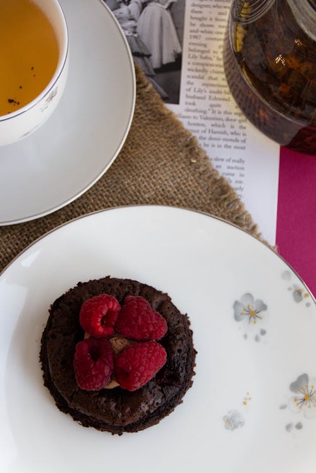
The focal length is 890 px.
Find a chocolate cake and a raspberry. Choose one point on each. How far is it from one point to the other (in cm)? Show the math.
Chocolate cake: pixel (117, 398), depth ≈ 42.0 cm
Raspberry: pixel (139, 364), depth ≈ 39.9 cm
Offset across the image ≈ 2.2 cm
Depth offset = 42.0 - 39.9 = 2.1 cm
Distance = √(offset across the image² + depth offset²) = √(2.2² + 2.1²) = 3.0 cm
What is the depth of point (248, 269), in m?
0.452
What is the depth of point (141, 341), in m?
0.412
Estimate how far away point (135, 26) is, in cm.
48.5
